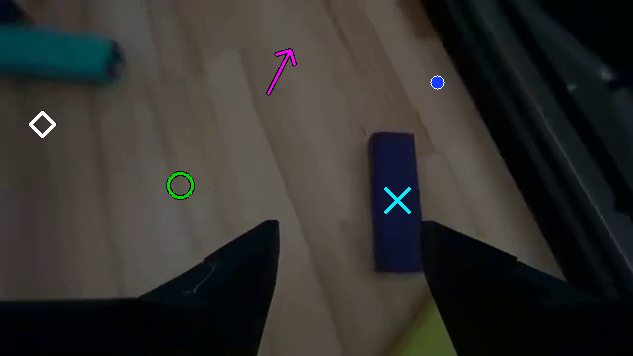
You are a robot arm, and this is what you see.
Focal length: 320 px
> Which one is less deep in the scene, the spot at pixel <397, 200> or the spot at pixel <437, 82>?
The spot at pixel <397, 200>.
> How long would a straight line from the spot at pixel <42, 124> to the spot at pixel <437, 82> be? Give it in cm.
Looks like 24 cm.
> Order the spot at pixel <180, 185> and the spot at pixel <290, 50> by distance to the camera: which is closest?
the spot at pixel <180, 185>
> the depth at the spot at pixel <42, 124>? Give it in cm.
The spot at pixel <42, 124> sits about 18 cm away.
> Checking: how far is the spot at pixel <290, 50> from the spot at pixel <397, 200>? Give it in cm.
roughly 12 cm
